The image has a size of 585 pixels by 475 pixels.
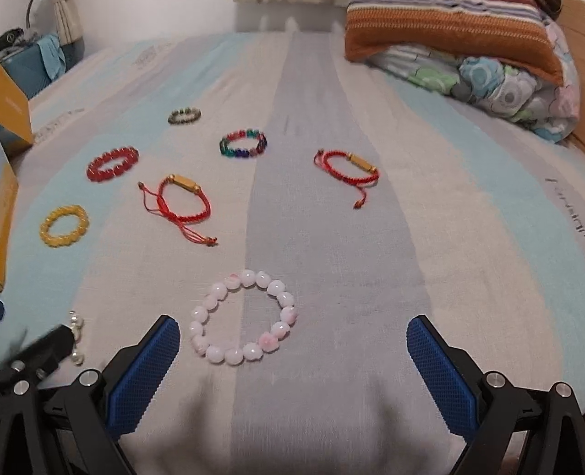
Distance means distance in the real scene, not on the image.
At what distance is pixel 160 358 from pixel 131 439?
104mm

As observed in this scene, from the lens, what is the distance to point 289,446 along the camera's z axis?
0.13 meters

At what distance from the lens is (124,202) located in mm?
259

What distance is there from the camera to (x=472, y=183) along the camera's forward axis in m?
0.32

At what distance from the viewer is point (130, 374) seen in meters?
0.07

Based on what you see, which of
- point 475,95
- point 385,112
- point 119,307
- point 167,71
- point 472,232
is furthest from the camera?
point 167,71

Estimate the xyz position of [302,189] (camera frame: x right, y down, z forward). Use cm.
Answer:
(1.0, -4.8, 28.1)

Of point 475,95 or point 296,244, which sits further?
point 475,95

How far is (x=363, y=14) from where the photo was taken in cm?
62.0

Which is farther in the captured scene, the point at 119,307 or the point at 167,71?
the point at 167,71

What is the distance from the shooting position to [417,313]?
193 mm

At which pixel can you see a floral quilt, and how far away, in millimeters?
[484,79], 523 millimeters

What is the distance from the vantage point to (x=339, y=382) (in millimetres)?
160

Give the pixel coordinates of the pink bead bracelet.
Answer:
(243, 316)

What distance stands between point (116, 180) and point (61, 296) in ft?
0.52

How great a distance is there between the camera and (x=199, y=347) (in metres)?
0.17

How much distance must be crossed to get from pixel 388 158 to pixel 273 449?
333mm

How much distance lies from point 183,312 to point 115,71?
3.262ft

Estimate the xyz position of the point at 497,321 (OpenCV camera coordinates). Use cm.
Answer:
(17.3, 7.1, 18.5)
